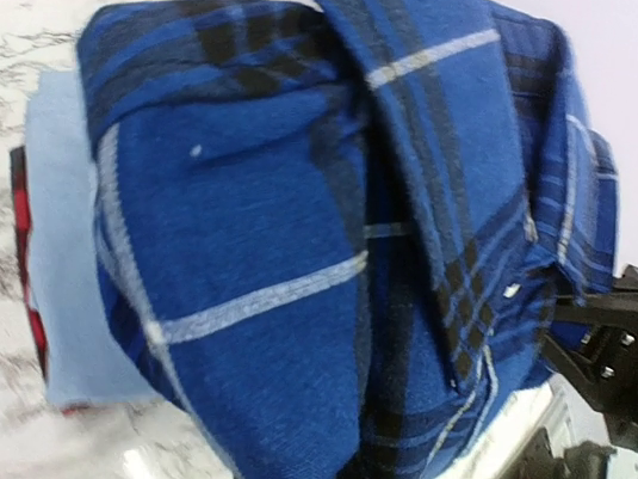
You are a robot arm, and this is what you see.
1. Is the camera more than 0.5m away from pixel 50,332? Reply YES or NO.
NO
2. What distance separates pixel 601,459 from the camera?
Maybe 0.37m.
3. Of pixel 317,237 and pixel 432,382, which sits deeper in the scene?
I'd go with pixel 432,382.
4. i need the depth for pixel 402,441
It's about 0.09m away.
5. is pixel 539,461 more distant from the lens than pixel 620,384
Reply YES or NO.
YES
6. Pixel 402,441 is how far from pixel 620,384?
Looks like 0.16m.
